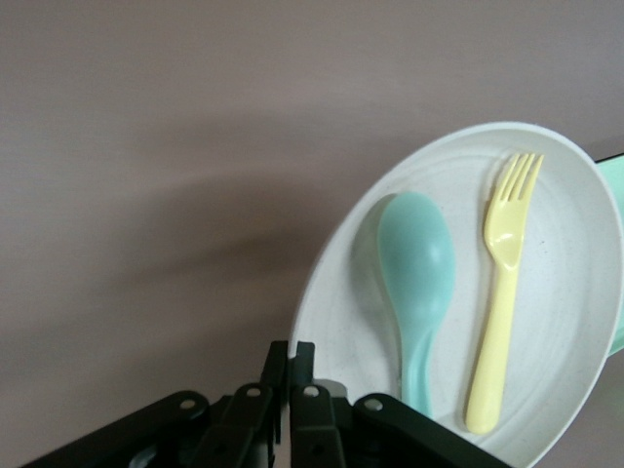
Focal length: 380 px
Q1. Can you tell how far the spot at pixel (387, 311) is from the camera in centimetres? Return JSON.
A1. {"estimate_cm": 17.4}

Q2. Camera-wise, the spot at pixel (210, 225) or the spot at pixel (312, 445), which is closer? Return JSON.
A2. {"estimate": "spot at pixel (312, 445)"}

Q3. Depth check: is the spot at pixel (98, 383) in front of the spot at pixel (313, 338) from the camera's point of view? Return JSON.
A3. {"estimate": false}

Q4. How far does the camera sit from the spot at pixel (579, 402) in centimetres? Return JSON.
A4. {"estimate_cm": 21.9}

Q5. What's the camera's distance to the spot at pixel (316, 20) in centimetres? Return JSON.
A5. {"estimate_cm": 26.9}

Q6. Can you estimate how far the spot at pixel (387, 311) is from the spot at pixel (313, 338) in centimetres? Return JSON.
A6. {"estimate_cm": 3.8}

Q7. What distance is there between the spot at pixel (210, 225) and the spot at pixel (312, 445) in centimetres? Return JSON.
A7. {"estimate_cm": 19.9}

